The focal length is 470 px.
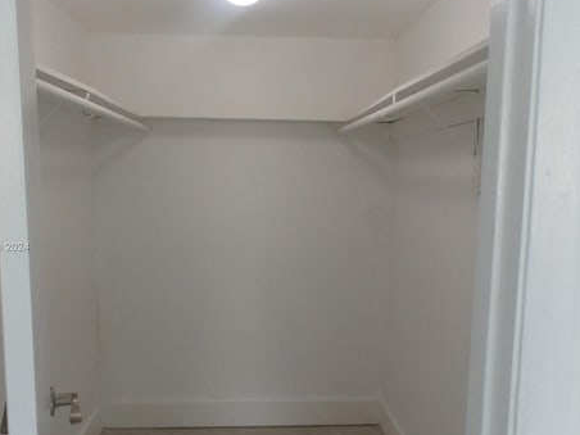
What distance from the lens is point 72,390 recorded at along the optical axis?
2.37 m

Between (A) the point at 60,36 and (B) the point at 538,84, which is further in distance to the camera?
(A) the point at 60,36

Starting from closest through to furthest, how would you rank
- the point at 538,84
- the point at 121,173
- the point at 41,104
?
the point at 538,84 → the point at 41,104 → the point at 121,173

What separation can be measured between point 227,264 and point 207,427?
3.50ft

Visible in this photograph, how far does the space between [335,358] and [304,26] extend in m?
2.01

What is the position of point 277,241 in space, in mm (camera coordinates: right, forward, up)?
(-79, 2958, -157)

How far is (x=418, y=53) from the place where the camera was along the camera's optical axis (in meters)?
2.48

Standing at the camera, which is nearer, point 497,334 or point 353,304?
point 497,334

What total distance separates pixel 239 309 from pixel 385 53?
1.81 metres

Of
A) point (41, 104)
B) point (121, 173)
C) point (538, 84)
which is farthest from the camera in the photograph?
point (121, 173)

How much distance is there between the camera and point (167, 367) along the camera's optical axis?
2.95 m

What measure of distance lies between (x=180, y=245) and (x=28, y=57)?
2270 millimetres

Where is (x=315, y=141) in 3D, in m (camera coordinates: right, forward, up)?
(0.15, 2.93, 0.46)

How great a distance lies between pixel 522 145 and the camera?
0.67 meters

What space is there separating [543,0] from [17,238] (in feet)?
2.57

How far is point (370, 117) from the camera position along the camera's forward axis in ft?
6.89

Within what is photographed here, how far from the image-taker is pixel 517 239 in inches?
26.6

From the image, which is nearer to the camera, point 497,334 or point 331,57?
point 497,334

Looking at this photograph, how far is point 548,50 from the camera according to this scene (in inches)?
25.6

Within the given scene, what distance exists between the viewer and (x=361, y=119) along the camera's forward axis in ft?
7.48

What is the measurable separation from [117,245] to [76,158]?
23.8 inches

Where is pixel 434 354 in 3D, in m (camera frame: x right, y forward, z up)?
(0.68, 2.21, -0.65)

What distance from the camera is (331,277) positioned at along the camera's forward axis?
299 centimetres
